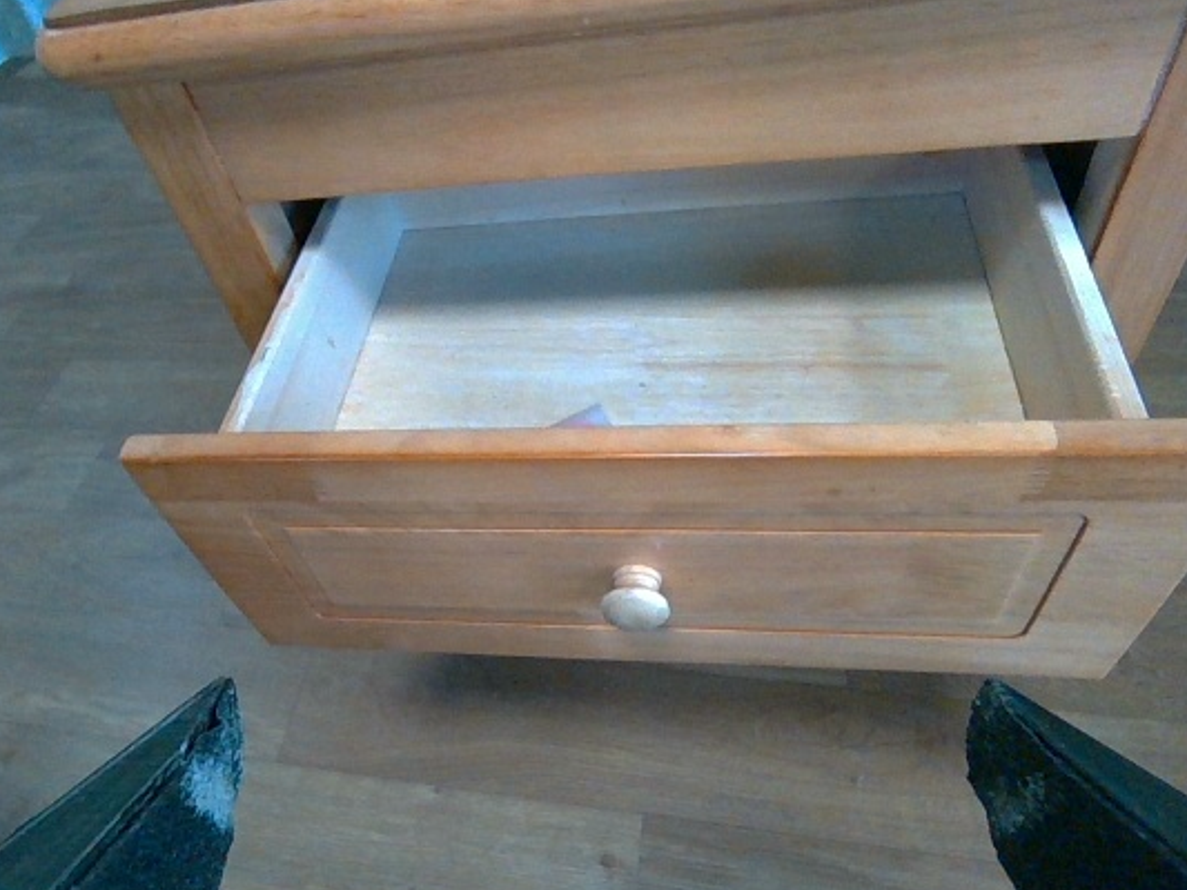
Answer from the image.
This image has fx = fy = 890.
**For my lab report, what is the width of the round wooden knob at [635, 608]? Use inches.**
~0.9 inches

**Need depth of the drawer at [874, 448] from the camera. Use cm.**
~26.3 centimeters

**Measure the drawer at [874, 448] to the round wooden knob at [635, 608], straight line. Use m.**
~0.104 meters

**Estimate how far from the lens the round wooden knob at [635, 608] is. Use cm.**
~32.5 centimeters

